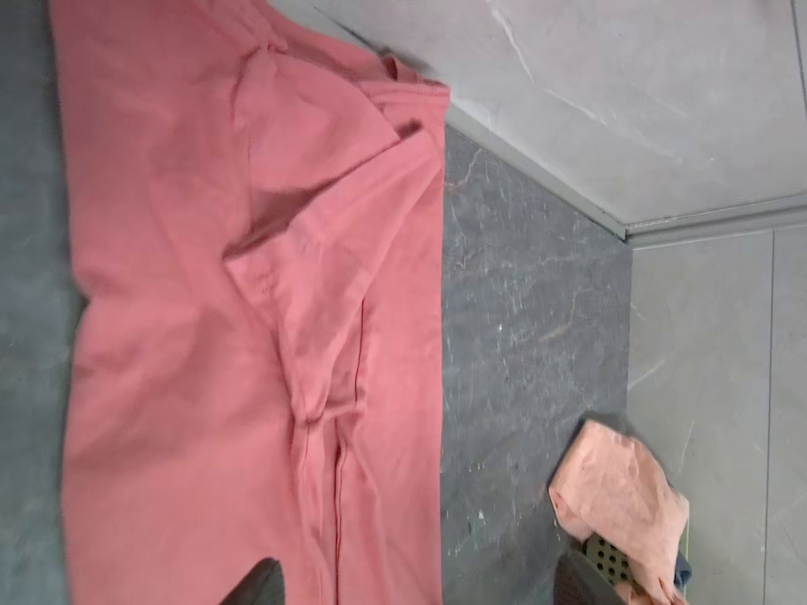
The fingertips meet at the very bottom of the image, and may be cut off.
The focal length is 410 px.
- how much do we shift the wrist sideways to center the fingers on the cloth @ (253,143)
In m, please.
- left: 0.094 m
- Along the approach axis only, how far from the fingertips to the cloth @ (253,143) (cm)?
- 20.2 cm
